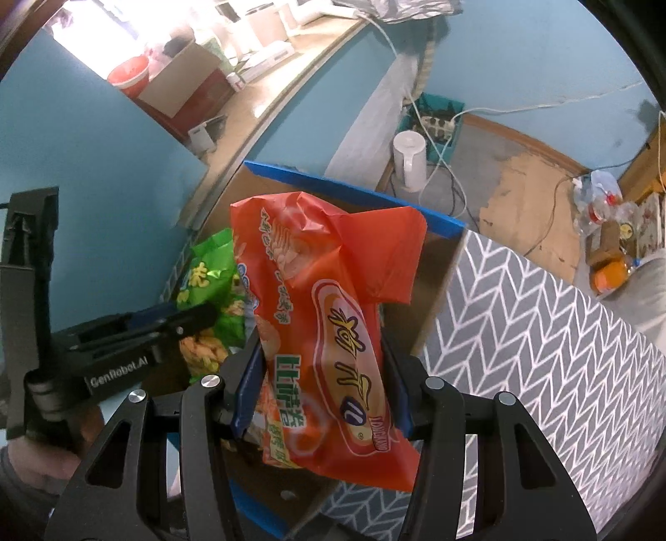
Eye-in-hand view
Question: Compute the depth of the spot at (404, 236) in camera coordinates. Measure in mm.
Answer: 82mm

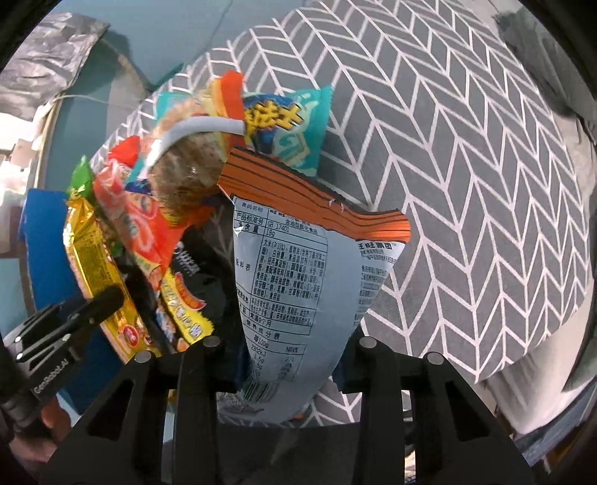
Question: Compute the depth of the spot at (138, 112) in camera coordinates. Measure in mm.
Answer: 213mm

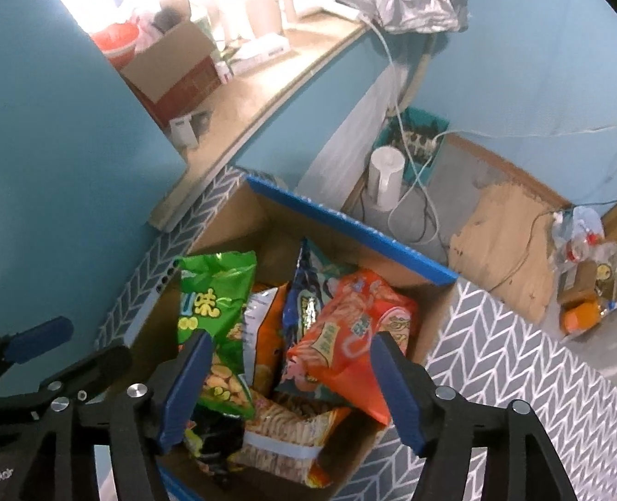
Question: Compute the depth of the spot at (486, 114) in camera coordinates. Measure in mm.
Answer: 928mm

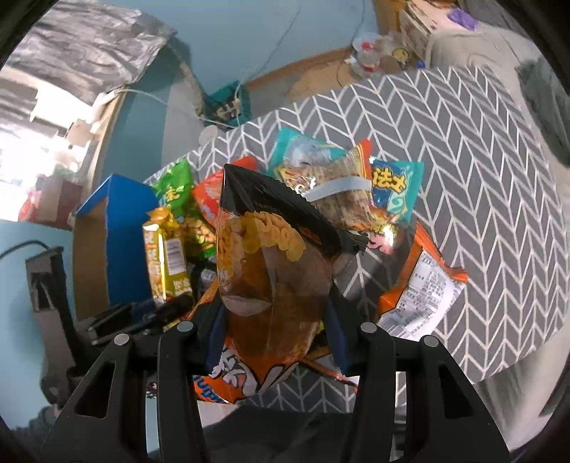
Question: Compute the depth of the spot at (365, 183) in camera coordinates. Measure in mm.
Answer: 153mm

